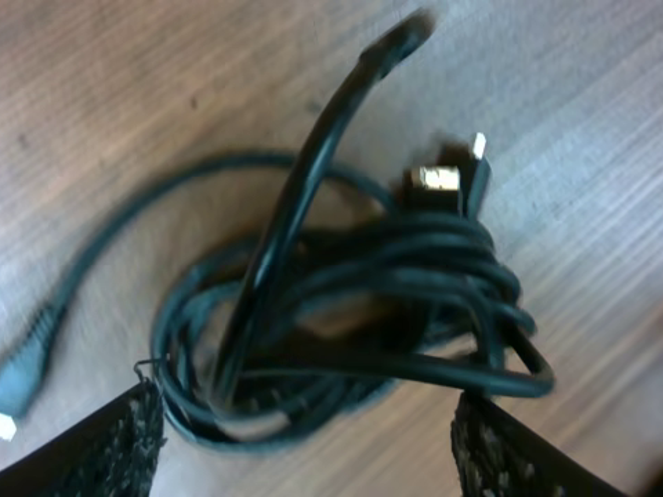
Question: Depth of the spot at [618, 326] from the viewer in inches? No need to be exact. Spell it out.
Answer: Ten inches

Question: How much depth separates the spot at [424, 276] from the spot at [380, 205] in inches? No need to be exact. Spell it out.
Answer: Two inches

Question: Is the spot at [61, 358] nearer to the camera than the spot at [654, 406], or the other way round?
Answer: The spot at [61, 358]

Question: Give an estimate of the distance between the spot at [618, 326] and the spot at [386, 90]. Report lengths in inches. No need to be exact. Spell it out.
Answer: Eight inches

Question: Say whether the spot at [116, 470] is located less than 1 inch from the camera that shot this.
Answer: No

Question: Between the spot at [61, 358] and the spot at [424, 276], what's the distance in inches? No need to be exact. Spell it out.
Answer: Five inches

